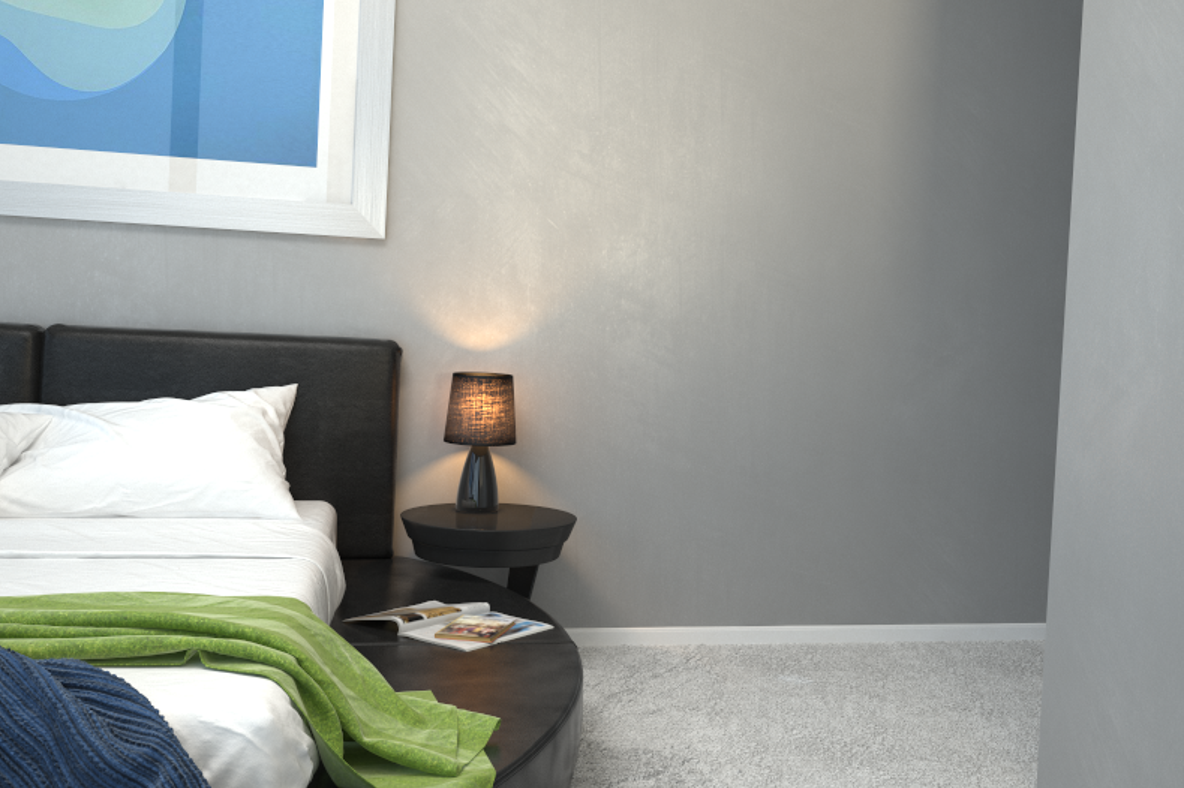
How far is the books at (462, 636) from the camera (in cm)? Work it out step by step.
Opposite edges: (345, 622), (552, 627)
Actual span ≈ 49.2 cm
Span in pixels = √((552 − 345)² + (627 − 622)²) = 207 px
Focal length ≈ 1330 px
Distance from the camera = focal length × actual span / span in pixels = 1330 × 49.2 / 207 = 316.1 cm
